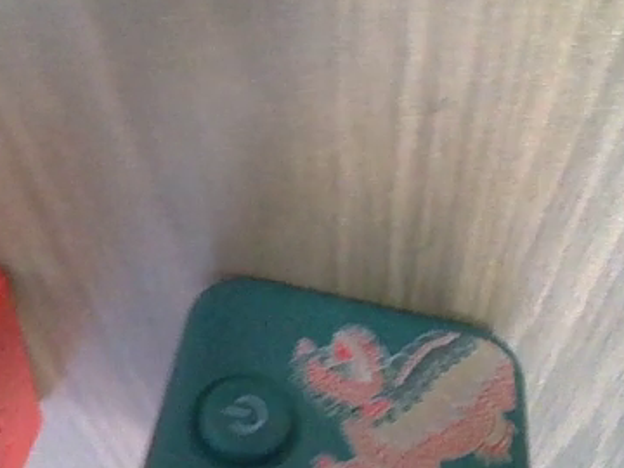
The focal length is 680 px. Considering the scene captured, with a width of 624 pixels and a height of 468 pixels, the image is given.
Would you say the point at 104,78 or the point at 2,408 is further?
the point at 2,408

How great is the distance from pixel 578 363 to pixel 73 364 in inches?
4.17

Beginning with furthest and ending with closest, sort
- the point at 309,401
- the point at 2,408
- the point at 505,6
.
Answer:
1. the point at 2,408
2. the point at 309,401
3. the point at 505,6

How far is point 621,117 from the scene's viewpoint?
8.7 centimetres

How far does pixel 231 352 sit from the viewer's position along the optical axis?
104mm

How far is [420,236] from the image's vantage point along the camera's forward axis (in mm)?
106

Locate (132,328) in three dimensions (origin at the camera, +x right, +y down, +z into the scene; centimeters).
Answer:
(-3.7, 1.9, 13.6)

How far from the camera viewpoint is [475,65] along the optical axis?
3.32 inches

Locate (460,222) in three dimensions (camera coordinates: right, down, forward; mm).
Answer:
(22, -1, 103)

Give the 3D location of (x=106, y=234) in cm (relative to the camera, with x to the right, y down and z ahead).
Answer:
(-3.6, 0.0, 11.5)

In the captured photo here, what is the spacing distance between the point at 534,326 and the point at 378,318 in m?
0.028

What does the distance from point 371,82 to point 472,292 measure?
43mm

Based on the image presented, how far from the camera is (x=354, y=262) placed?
113 mm

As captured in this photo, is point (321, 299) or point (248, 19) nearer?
point (248, 19)

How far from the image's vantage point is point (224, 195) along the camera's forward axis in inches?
4.13

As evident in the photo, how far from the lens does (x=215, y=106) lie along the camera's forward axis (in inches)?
3.66

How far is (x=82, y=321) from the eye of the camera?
13.6cm

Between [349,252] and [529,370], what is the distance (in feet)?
0.145

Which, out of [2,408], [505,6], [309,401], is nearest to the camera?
[505,6]

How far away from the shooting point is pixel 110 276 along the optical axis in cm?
12.4

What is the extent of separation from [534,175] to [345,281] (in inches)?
1.40

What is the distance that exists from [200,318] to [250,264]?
13 mm

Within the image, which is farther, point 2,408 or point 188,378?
point 2,408
